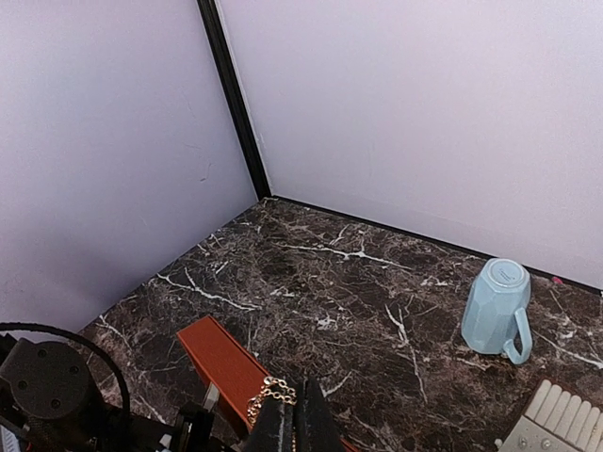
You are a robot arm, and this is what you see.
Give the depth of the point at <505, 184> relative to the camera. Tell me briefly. The estimated depth of the point at <505, 184> from the camera is 426 millimeters.
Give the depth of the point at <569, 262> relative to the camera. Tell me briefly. The estimated depth of the point at <569, 262> from the camera is 395 millimeters.
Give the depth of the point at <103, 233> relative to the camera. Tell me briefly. The estimated depth of the point at <103, 233> from the camera is 615 millimeters.
